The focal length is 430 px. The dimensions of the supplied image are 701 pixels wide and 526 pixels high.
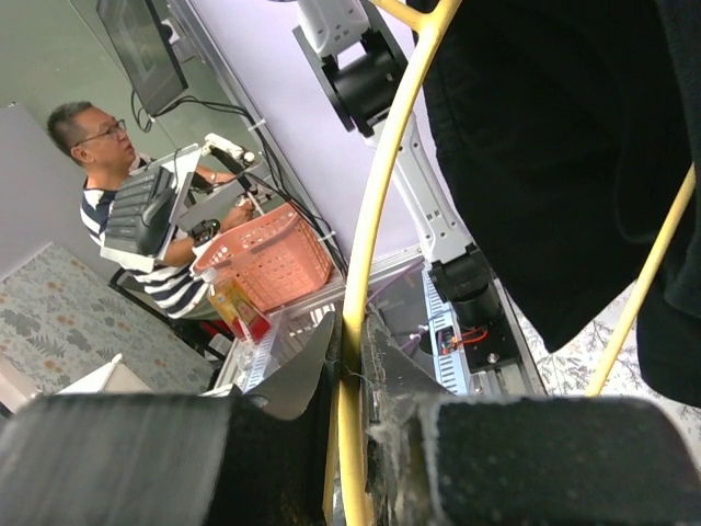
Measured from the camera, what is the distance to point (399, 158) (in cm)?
49.2

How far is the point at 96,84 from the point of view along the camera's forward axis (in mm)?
2408

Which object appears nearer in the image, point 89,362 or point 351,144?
point 351,144

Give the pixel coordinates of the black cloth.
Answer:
(559,143)

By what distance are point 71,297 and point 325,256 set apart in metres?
1.712

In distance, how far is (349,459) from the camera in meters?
0.123

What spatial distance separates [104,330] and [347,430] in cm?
240.0

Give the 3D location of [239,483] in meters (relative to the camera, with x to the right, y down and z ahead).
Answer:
(-0.011, 0.021, 0.042)

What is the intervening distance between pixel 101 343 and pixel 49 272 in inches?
16.60

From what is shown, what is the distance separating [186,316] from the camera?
1.771 m

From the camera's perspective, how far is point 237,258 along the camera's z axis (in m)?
0.921

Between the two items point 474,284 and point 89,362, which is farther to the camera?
point 89,362

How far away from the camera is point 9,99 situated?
7.883 feet

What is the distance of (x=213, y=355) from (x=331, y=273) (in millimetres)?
1864

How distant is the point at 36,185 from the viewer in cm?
219.7

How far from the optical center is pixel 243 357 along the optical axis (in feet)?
2.955

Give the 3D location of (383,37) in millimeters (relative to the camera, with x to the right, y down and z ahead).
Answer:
(31, -240, 444)
